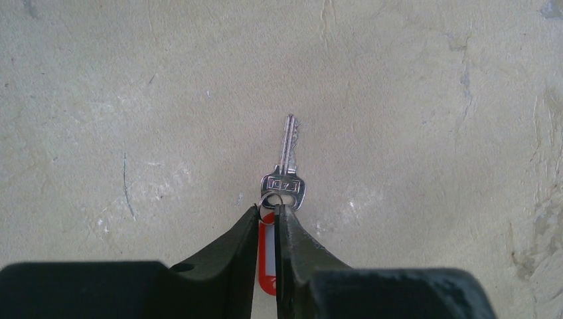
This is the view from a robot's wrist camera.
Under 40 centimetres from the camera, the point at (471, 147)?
Yes.
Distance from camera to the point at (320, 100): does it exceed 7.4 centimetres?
Yes.
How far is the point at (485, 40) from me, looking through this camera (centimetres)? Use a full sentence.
The camera is separated from the point at (485, 40) by 17.2 centimetres.
